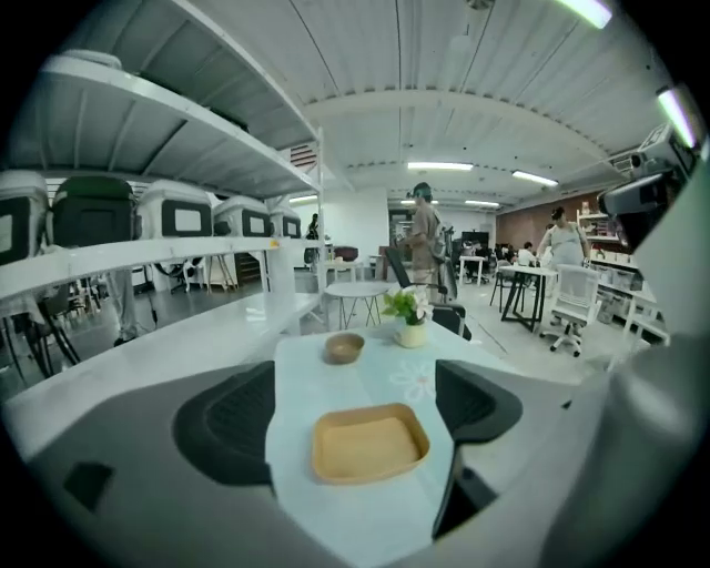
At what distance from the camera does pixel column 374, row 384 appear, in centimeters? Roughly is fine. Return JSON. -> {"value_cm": 36}
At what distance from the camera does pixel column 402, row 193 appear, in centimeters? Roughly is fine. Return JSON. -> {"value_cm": 469}
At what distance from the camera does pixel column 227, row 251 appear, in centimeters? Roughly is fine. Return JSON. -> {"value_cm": 47}
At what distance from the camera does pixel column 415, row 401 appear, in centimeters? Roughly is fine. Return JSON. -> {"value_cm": 30}
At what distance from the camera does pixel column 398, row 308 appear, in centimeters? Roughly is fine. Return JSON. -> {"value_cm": 50}
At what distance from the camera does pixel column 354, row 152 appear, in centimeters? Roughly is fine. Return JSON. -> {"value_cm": 278}
